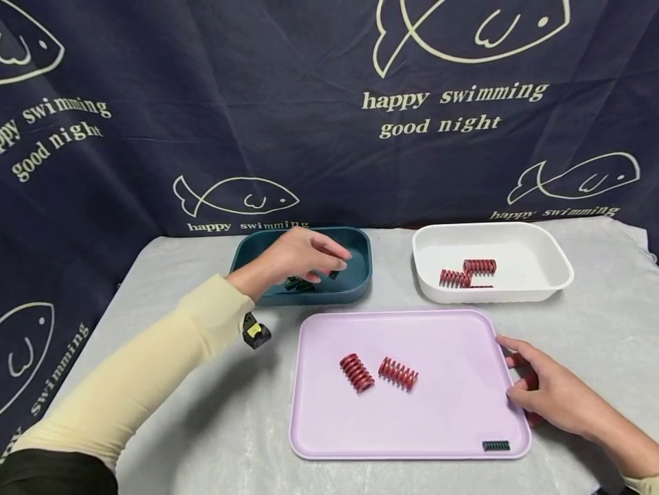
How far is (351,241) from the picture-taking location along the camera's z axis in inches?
24.67

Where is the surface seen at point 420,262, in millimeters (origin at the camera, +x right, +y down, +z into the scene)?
(169, 32, 591)

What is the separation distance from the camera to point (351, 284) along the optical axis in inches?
23.62

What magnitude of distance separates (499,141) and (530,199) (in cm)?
18.8

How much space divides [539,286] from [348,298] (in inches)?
12.83

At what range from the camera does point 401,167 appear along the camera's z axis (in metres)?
0.538

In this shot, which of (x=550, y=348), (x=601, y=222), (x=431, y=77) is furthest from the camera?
(x=601, y=222)

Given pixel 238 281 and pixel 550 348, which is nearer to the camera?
pixel 238 281

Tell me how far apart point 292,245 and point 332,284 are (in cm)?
20.6

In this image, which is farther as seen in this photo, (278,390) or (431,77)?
(278,390)

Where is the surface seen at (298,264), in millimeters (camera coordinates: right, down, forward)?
(-39, 23, 408)

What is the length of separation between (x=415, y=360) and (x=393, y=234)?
0.934 ft

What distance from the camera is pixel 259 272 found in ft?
1.244

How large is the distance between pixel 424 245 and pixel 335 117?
0.974 feet

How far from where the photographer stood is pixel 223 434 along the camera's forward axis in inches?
17.34

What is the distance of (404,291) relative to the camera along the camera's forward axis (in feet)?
1.861

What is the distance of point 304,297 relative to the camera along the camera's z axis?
52.8cm

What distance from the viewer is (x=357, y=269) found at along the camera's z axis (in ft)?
2.005

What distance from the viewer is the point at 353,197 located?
1.970 ft

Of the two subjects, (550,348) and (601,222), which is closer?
(550,348)

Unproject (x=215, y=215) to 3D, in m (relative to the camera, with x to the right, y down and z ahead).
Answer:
(-0.234, -0.072, 0.676)

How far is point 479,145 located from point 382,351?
0.395 metres

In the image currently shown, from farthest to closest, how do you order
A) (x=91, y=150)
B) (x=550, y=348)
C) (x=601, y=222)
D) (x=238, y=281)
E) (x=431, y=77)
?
(x=601, y=222), (x=91, y=150), (x=550, y=348), (x=431, y=77), (x=238, y=281)
